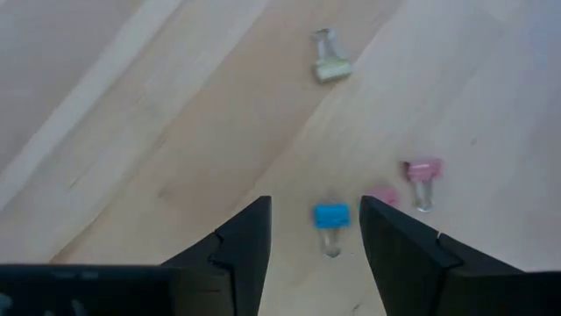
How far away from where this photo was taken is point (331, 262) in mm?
133

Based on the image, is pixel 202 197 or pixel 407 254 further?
pixel 202 197

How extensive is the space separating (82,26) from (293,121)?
4.18 inches

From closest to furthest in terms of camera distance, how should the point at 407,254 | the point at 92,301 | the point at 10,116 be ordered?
the point at 92,301 < the point at 407,254 < the point at 10,116

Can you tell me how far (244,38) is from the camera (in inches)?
5.18

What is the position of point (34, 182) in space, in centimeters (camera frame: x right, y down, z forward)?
(-11.4, 1.0, 12.9)

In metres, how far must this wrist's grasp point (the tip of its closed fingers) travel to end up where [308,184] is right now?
0.024

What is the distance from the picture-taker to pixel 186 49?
0.429 ft

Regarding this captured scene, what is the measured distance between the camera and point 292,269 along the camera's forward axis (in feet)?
0.434

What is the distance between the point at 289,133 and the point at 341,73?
0.037 meters

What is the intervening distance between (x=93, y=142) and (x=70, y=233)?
0.141 feet

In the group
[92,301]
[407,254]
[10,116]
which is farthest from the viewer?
[10,116]

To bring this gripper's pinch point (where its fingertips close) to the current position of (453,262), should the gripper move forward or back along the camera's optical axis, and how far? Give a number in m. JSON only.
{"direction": "back", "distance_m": 0.050}

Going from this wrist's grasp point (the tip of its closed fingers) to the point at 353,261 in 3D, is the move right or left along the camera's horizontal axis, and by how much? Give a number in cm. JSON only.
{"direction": "right", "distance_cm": 2.3}

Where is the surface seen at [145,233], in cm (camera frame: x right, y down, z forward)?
(-6.4, 3.4, 13.0)

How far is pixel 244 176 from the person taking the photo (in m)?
0.132

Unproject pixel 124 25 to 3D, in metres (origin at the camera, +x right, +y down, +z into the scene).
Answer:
(-0.073, -0.062, 0.130)

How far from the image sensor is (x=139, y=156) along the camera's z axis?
130mm

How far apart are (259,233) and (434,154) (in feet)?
0.321

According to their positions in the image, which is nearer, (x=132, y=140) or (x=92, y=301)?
(x=92, y=301)

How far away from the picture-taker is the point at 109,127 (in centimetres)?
13.0

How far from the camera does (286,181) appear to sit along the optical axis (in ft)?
0.434

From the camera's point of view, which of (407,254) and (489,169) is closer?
(407,254)

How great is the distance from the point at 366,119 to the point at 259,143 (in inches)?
2.04

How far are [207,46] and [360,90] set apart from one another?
0.244 ft

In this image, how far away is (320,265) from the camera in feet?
0.435

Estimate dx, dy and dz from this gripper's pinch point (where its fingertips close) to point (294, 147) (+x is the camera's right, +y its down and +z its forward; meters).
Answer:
(-0.005, -0.025, 0.023)
